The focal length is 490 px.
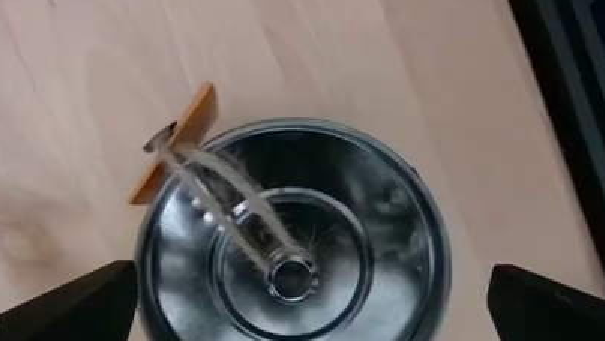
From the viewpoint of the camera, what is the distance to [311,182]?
0.372 feet

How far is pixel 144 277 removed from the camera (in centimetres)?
11.3

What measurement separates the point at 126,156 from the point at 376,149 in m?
0.12

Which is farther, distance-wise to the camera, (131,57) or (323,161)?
(131,57)

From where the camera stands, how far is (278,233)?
4.34 inches

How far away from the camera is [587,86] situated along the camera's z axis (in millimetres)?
215

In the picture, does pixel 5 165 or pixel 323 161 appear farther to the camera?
pixel 5 165

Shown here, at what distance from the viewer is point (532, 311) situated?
93mm

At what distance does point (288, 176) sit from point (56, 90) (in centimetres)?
13.1

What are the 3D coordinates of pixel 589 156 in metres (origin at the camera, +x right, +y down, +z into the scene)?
(0.121, -0.005, 0.214)

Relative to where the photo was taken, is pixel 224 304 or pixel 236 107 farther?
pixel 236 107

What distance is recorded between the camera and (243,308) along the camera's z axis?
0.11 meters

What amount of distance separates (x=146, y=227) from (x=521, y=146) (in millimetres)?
166

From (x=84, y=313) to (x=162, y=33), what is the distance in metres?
0.14

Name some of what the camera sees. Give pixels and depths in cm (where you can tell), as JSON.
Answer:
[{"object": "shiny silver candle stick holder", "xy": [291, 277], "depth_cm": 11.1}, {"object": "orange tag", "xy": [194, 117]}]

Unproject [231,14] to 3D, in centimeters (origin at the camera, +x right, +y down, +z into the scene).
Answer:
(-2.9, -6.3, 19.9)

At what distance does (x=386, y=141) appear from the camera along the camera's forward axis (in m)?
0.21

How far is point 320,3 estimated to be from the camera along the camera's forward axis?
202 mm
